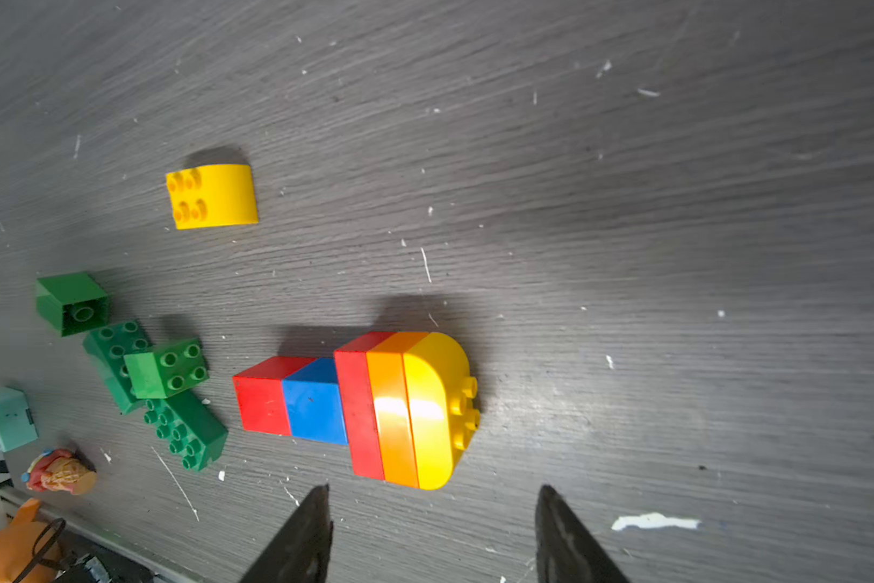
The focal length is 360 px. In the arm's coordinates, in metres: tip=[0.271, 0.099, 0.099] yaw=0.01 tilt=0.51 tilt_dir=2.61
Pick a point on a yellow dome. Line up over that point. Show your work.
Yellow dome: pixel (438, 410)
Where the gripper would land: (522, 375)
Gap right in the image ~ -0.025 m
Gap up in the image ~ -0.005 m
Image right, in the arm's axes = (cos(yaw), sin(yaw)) = (cos(0.01), sin(0.01)) = (1.000, 0.010)
Image up, in the arm's axes = (-sin(yaw), cos(yaw)) = (-0.010, 1.000)
Move = gap right * image right + gap up * image up = -0.025 * (1.000, 0.010) + (-0.005) * (-0.010, 1.000) = (-0.025, -0.005) m
Target = tip + move = (0.271, 0.099) + (-0.025, -0.005) = (0.246, 0.094) m
Distance to move = sqrt((-0.025)**2 + (-0.005)**2) = 0.025 m
Lined up before moving (within 0.02 m)? 0.025 >= 0.02, so no
